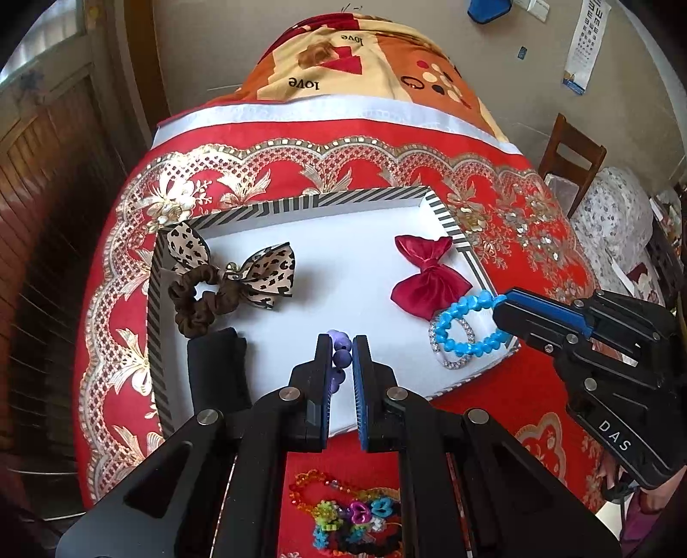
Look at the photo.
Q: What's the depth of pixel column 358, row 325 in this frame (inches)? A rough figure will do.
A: It's 10 in away.
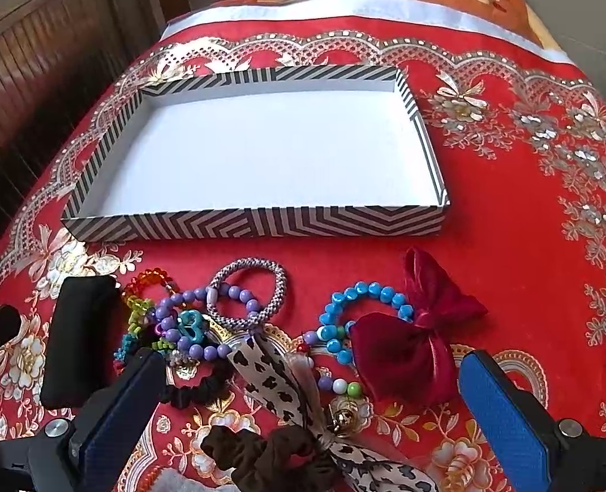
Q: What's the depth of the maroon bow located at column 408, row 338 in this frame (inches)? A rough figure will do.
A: It's 7 in away.
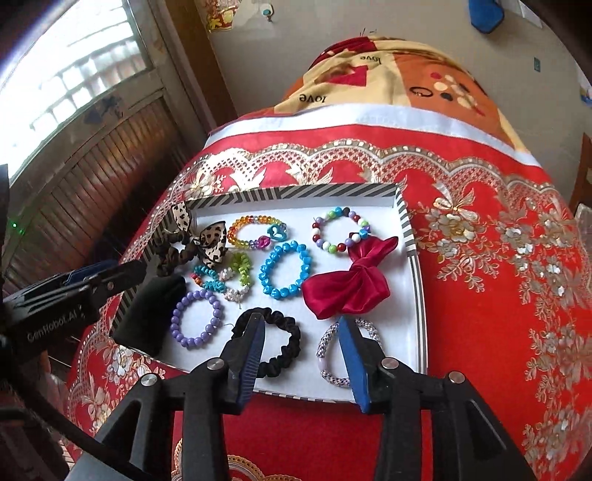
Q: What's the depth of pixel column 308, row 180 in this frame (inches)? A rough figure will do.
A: It's 12 in away.
